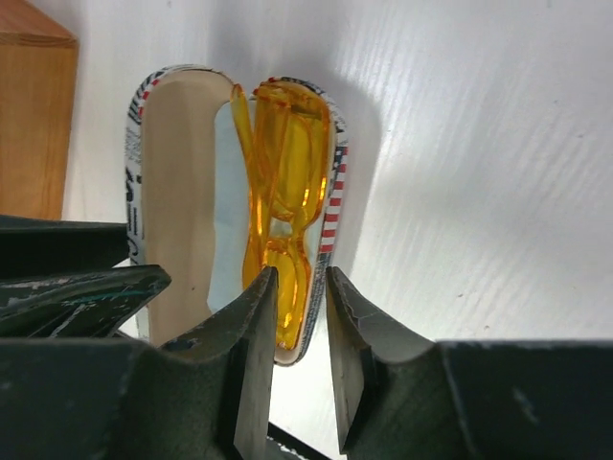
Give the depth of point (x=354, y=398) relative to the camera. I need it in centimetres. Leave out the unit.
6.2
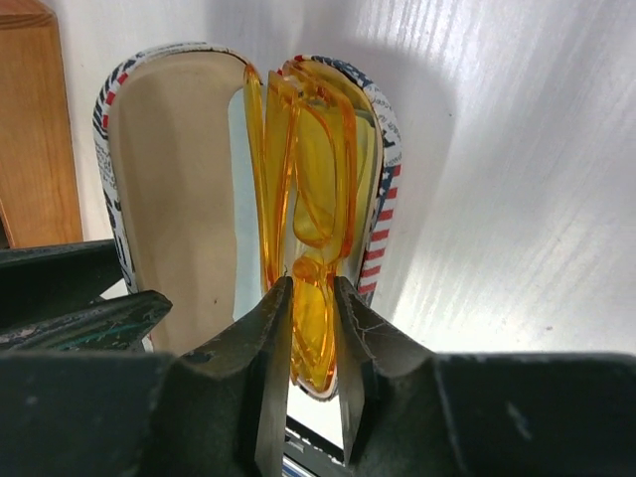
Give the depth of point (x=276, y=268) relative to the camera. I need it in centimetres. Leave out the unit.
15.9
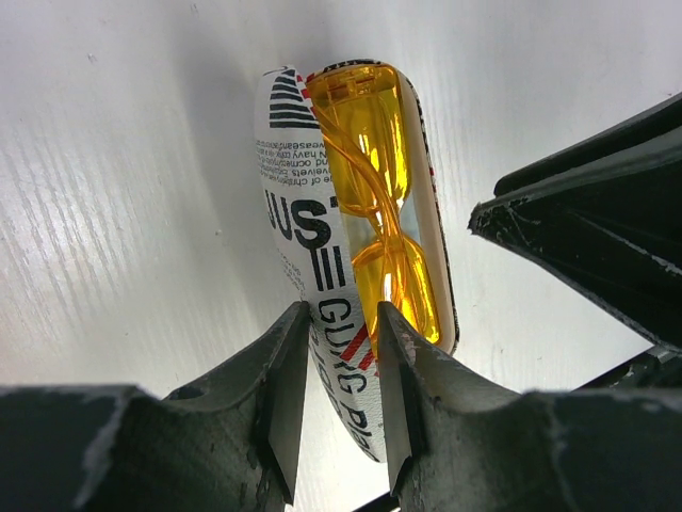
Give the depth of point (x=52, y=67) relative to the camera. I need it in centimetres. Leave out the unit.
14.9
